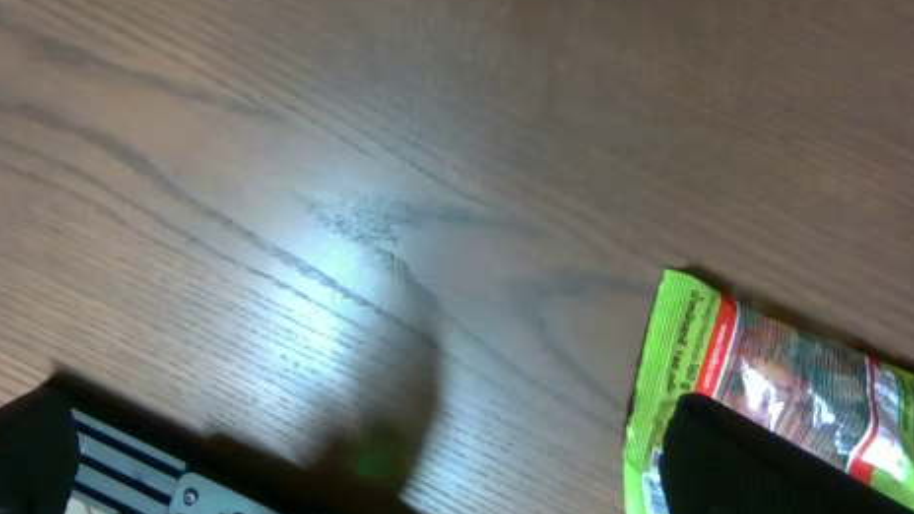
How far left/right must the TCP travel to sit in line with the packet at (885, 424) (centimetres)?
right 24.2 cm
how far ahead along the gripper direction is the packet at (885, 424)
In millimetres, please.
148 mm
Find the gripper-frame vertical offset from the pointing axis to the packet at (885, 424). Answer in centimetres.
down 15.0 cm
